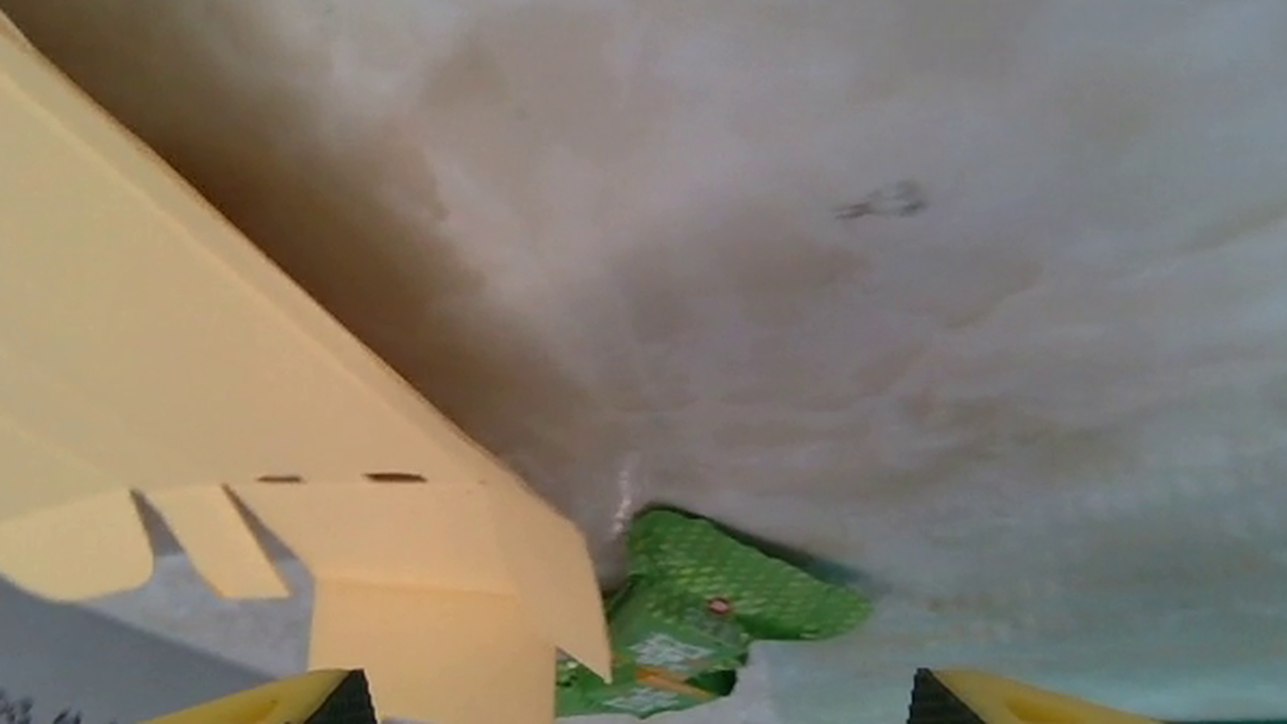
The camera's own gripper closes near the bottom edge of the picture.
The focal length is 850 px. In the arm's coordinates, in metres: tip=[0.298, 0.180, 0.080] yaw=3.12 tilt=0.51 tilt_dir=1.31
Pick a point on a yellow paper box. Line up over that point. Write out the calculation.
Yellow paper box: pixel (134, 360)
Where the gripper would land: (699, 239)
Gap right in the picture ≈ -0.127 m
Gap up in the picture ≈ -0.056 m
Picture right, in the arm's axes = (cos(yaw), sin(yaw)) = (cos(3.12), sin(3.12)) = (-1.000, 0.022)
Picture up, in the arm's axes = (-sin(yaw), cos(yaw)) = (-0.022, -1.000)
Move = gap right · picture right + gap up · picture up = -0.127 · (-1.000, 0.022) + (-0.056) · (-0.022, -1.000) = (0.128, 0.053) m
Target = tip + move = (0.298, 0.180) + (0.128, 0.053) = (0.426, 0.233) m
Distance to move = √(0.128² + 0.053²) = 0.139 m
Already lined up (within 0.02 m)? 0.139 ≥ 0.02, so no
